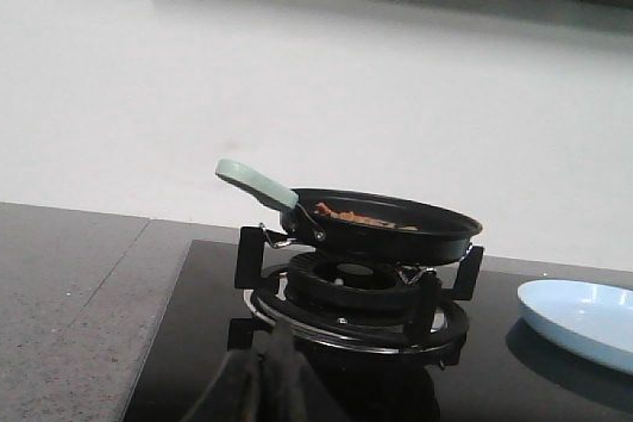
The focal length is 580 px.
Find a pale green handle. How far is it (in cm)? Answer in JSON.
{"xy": [257, 185], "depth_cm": 36.7}
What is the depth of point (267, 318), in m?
0.436
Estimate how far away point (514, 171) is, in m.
0.735
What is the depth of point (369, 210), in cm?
53.6
